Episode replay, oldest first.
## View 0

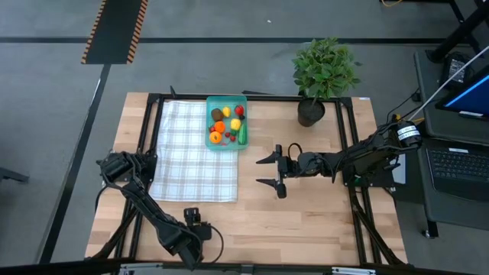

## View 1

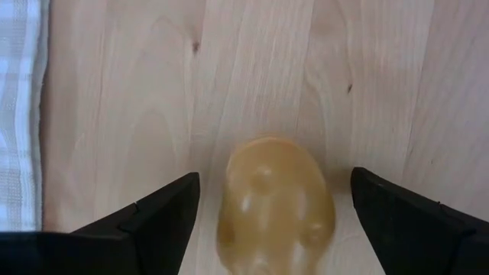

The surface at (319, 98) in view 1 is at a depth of 9 centimeters.
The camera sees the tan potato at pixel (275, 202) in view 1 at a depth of 9 centimeters.
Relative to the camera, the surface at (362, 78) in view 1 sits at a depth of 9 centimeters.
